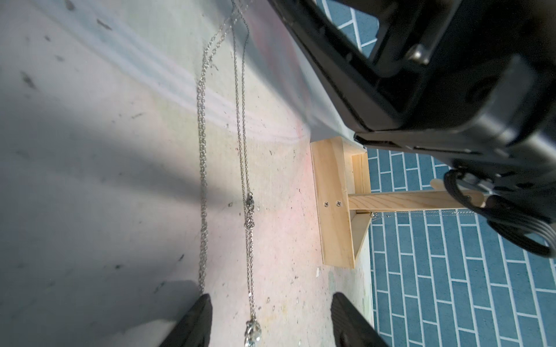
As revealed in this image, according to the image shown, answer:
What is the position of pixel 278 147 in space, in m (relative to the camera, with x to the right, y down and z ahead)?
(0.006, -0.033, 0.177)

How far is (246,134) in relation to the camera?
137mm

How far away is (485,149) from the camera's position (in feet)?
0.20

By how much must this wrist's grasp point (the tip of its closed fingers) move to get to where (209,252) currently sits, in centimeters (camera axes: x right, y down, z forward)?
(-3.3, -1.7, 0.9)

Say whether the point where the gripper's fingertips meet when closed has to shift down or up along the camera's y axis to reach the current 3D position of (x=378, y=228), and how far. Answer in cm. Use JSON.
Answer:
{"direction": "down", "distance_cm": 9.9}

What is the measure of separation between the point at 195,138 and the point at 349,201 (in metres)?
0.19

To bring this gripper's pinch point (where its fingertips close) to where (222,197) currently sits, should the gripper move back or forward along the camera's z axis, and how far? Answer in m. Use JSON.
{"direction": "forward", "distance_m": 0.019}

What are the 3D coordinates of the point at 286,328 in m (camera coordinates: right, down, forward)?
(0.013, 0.114, 0.166)

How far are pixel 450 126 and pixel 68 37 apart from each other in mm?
126

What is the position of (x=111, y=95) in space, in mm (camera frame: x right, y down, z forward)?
(-59, -32, 72)

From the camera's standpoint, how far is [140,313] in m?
0.07

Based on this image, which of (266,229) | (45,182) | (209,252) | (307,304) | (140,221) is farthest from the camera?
(307,304)

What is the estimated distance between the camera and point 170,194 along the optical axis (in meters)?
0.09

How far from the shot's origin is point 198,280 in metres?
0.10

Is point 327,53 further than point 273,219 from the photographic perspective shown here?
No

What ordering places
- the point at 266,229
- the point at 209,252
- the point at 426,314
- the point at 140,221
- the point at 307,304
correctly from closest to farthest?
the point at 140,221
the point at 209,252
the point at 266,229
the point at 307,304
the point at 426,314

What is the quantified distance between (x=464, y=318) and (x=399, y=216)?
305 millimetres

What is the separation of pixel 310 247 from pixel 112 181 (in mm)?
195

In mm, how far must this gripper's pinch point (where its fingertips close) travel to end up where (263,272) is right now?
50

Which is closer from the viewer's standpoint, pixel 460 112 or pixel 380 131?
pixel 460 112

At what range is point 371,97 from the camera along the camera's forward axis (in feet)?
0.26

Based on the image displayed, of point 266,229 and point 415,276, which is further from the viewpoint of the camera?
point 415,276

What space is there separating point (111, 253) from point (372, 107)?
4.48 inches

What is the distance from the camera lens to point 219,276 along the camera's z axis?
0.355ft

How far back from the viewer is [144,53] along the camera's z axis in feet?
0.27

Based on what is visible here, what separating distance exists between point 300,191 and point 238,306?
0.12 m

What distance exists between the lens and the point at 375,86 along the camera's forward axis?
81 mm
